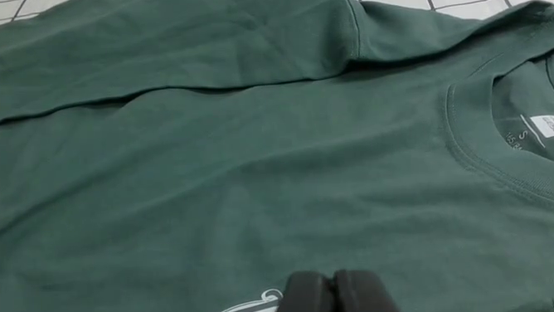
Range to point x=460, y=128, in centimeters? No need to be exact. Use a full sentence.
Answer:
The z-distance from the camera to point x=460, y=128 is 39 centimeters.
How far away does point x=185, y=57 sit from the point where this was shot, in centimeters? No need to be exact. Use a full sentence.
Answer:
The camera sees point x=185, y=57 at a depth of 49 centimeters.
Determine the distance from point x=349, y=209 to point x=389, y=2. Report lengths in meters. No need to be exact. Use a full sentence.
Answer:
The distance from point x=349, y=209 to point x=389, y=2 is 0.22 meters.
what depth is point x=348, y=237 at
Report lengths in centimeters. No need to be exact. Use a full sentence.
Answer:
Point x=348, y=237 sits 34 centimeters from the camera.
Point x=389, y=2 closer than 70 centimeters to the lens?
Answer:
Yes
